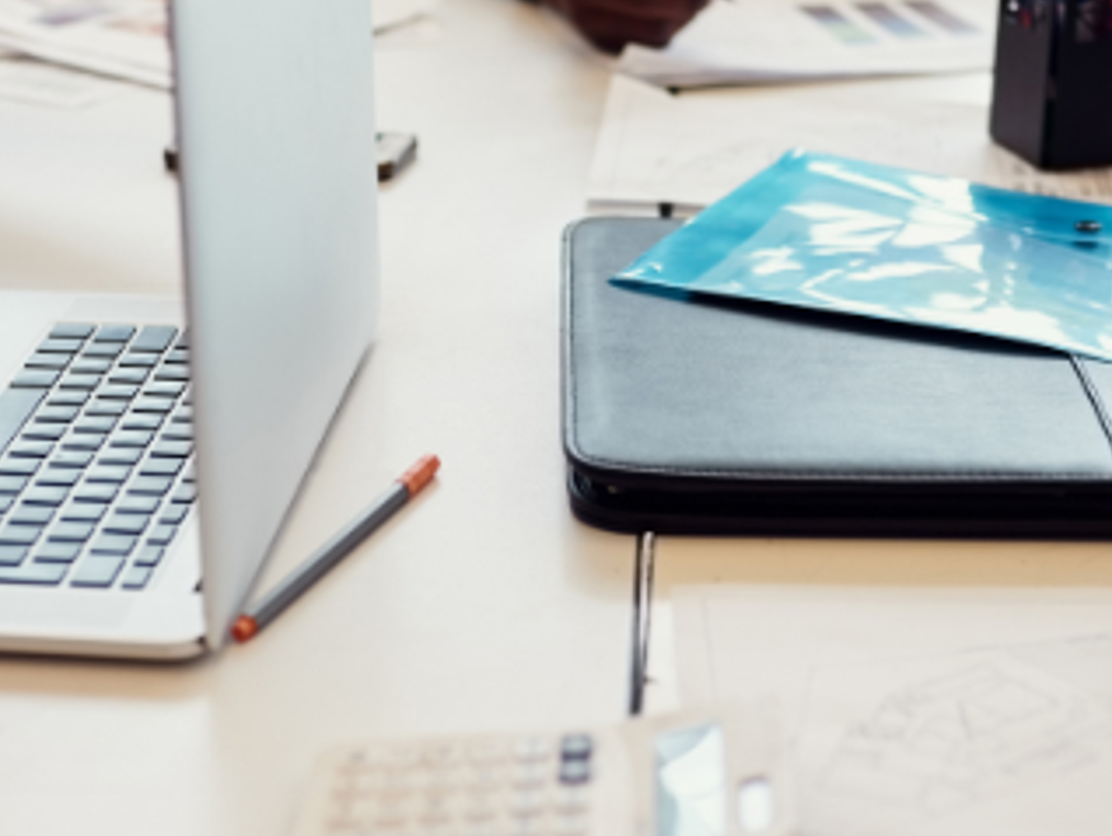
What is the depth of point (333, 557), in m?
0.918
